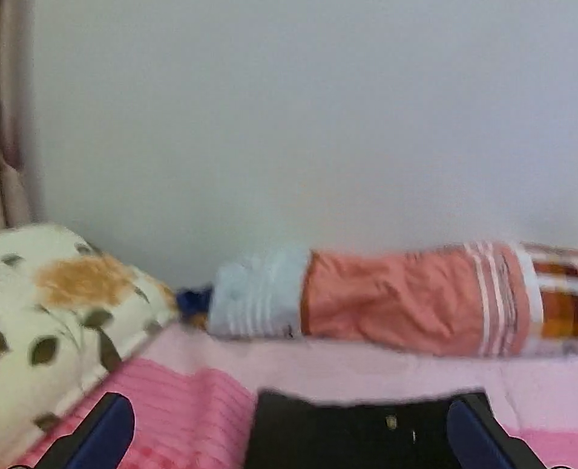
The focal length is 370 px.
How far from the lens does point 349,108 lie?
0.601 m

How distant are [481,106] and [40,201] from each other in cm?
100.8

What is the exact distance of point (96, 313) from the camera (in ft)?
1.571

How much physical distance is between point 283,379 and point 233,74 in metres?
0.522

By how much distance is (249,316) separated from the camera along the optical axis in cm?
55.3

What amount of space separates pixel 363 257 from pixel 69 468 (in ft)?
1.980

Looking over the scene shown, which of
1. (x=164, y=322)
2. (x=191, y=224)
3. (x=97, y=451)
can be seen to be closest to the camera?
(x=97, y=451)

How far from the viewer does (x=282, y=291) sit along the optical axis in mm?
568

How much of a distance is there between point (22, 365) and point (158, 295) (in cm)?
26.2

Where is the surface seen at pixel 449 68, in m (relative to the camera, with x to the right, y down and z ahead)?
(0.264, -0.286, 0.539)

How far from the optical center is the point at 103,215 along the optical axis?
2.554 feet

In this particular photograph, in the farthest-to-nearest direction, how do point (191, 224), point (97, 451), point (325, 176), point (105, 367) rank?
point (191, 224) > point (325, 176) > point (105, 367) > point (97, 451)

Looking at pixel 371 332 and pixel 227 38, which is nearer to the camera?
pixel 371 332

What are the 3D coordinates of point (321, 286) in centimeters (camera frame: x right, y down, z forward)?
(5.0, 8.0, 56.8)

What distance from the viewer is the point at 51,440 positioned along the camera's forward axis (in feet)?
1.097

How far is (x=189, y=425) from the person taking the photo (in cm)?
37.6

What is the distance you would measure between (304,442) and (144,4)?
813 mm

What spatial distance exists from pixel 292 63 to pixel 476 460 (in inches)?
25.08

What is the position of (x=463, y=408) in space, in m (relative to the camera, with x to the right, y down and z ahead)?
(0.052, 0.049, 0.092)

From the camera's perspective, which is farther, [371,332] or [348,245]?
[348,245]

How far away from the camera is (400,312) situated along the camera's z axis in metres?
0.520

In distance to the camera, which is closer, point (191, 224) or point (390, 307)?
point (390, 307)

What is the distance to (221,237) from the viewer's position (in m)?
0.722
